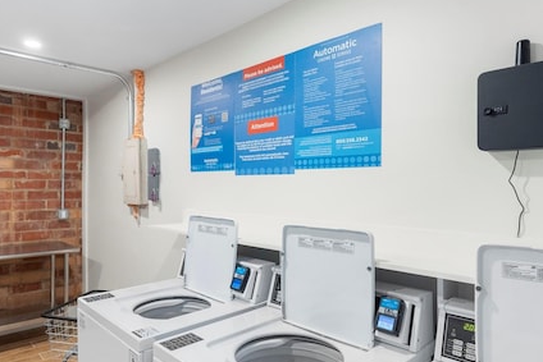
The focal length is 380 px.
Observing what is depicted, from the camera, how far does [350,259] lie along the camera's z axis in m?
1.35

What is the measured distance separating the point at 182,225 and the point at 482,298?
1644 mm

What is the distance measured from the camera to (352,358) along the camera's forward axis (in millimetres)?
1167

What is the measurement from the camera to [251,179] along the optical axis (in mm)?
2067

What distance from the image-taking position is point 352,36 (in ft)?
5.42

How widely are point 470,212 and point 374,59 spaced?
2.28 ft

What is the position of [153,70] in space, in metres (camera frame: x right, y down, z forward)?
(-0.90, -0.83, 2.84)

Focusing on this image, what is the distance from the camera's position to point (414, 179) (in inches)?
57.2

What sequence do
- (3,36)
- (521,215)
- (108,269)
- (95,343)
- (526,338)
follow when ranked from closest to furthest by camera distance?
1. (526,338)
2. (521,215)
3. (95,343)
4. (3,36)
5. (108,269)

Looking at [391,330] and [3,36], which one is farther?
[3,36]

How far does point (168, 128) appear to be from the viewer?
2638mm

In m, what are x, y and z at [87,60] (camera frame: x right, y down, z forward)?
(-1.33, -0.87, 2.69)

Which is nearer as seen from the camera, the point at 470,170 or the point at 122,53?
the point at 470,170

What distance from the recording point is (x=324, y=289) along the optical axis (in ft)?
4.59

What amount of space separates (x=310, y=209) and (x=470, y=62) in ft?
2.76

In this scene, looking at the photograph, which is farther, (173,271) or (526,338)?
(173,271)

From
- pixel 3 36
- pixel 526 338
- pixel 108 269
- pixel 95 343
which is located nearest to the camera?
pixel 526 338

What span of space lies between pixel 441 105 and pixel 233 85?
3.76 feet

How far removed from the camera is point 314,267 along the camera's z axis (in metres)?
1.44

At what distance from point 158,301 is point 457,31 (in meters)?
1.64

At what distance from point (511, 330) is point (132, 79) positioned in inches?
115

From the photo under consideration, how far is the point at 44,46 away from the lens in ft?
7.87

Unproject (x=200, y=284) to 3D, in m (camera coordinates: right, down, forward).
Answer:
(-0.36, 0.52, 1.87)
